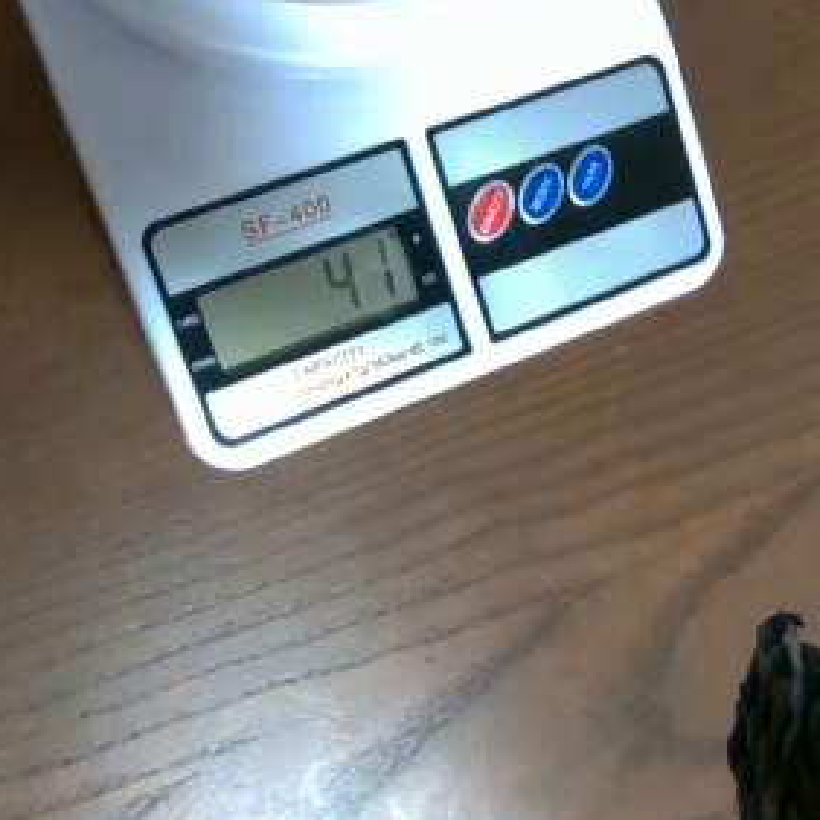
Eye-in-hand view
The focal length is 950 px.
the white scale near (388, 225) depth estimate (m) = 0.228
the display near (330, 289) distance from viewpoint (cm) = 22.6
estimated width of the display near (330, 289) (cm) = 1.9
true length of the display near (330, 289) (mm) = 51
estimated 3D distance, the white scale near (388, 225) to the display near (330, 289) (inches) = 0.8
